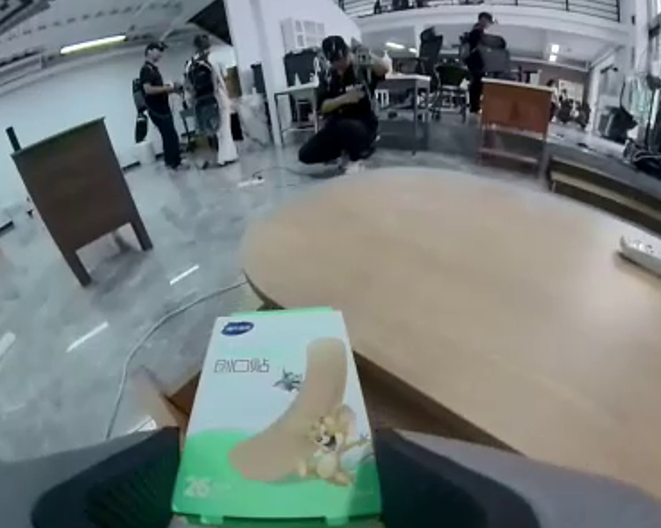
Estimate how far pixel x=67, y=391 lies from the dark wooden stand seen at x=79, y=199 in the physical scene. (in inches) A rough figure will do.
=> 36 in
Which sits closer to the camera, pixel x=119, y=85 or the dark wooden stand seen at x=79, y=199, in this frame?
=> the dark wooden stand seen at x=79, y=199
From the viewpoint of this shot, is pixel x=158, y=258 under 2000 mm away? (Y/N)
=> Y
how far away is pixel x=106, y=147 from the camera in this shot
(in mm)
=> 994 mm
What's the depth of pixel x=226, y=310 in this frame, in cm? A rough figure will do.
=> 88 cm
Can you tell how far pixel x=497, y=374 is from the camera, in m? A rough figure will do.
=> 0.16 m
